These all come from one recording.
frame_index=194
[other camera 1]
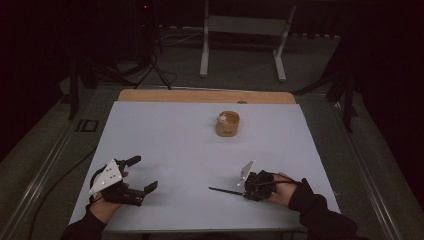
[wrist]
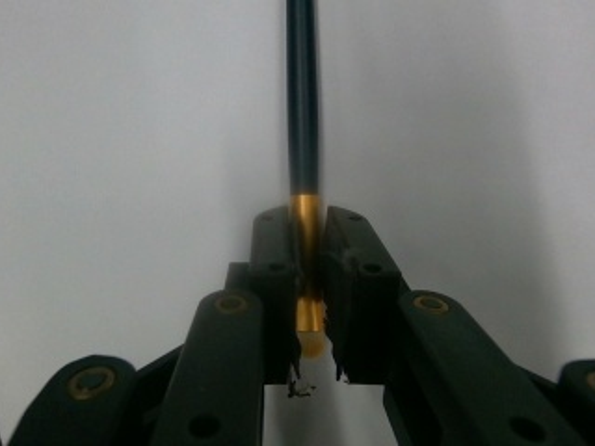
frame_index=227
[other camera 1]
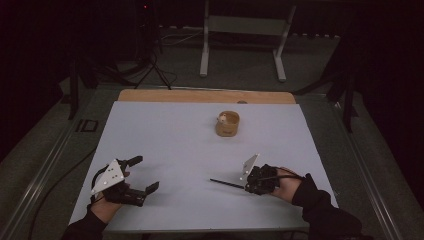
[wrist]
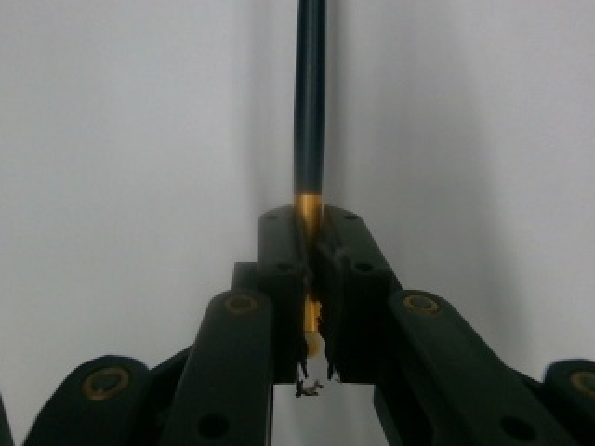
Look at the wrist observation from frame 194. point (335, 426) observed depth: 0.114 m
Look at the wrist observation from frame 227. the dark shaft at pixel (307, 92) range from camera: 0.091 m
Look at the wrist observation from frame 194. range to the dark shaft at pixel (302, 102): 0.100 m
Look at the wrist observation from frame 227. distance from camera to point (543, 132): 0.145 m
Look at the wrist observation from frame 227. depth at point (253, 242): 0.135 m
